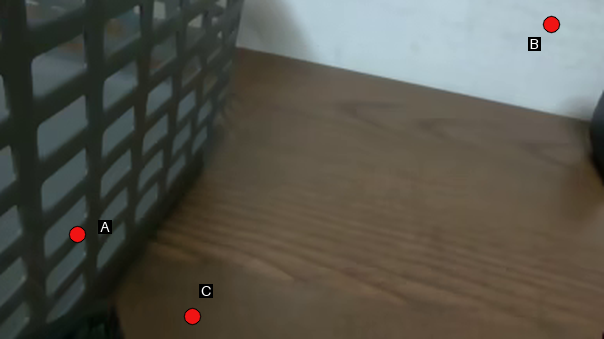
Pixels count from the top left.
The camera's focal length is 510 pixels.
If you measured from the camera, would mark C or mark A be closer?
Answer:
mark A
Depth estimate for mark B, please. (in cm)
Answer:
around 51.5 centimeters
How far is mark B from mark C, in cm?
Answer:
around 46.4 centimeters
